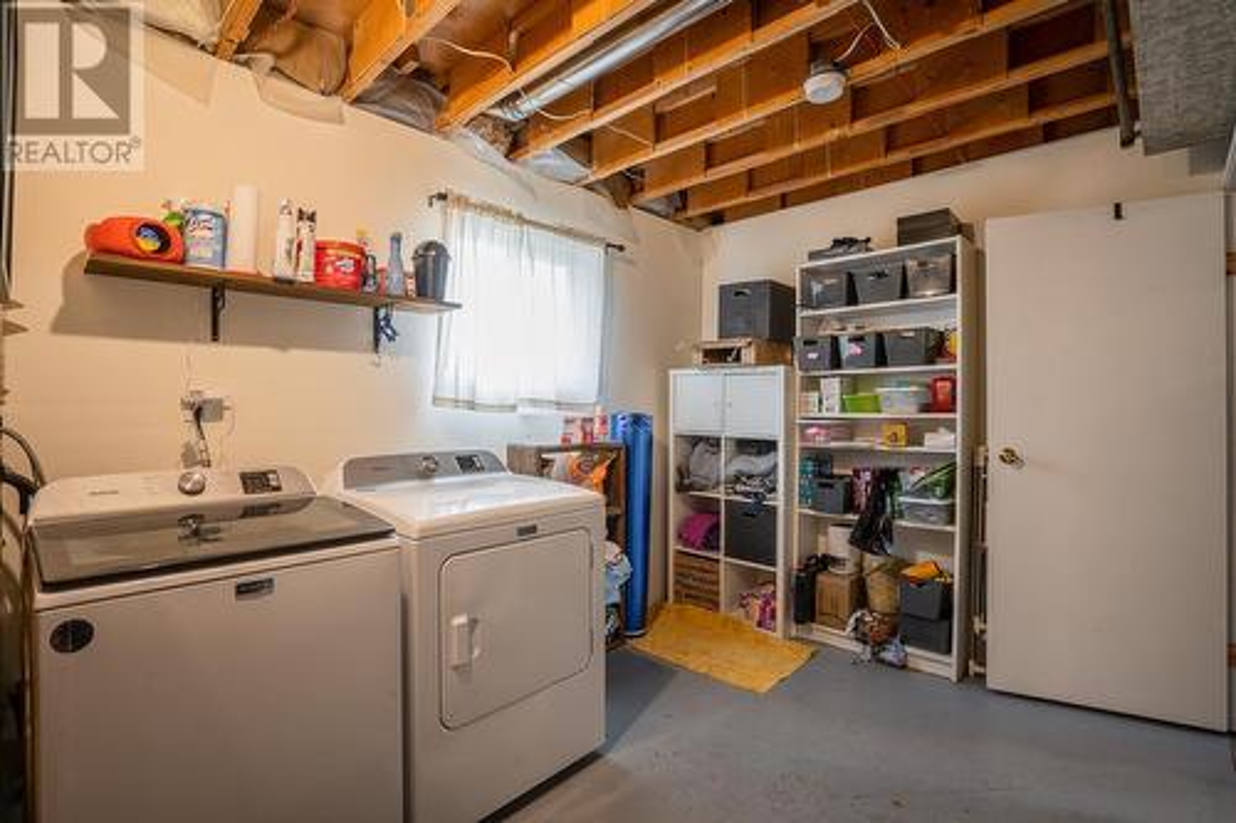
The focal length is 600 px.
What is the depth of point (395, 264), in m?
2.38
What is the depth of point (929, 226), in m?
3.02
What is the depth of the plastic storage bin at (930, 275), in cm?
296.5
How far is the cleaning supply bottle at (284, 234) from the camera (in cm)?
204.3
